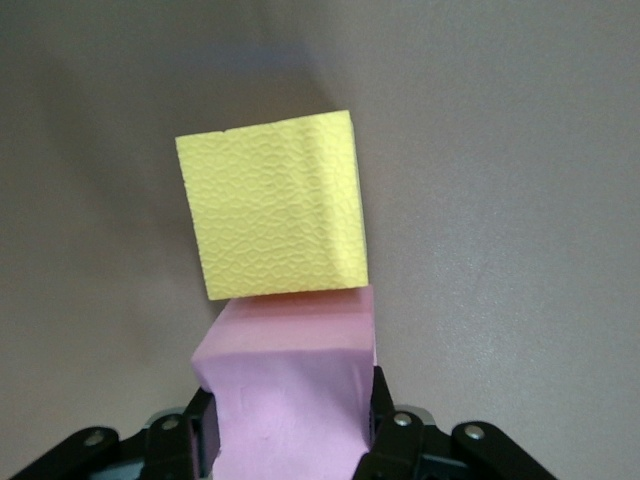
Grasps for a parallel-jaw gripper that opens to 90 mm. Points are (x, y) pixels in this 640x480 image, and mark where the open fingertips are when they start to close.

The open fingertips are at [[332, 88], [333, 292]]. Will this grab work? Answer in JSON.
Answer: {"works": true}

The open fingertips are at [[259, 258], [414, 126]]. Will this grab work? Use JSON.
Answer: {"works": false, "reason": "finger_hits_object"}

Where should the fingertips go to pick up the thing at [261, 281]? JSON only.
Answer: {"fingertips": [[272, 88], [310, 301]]}

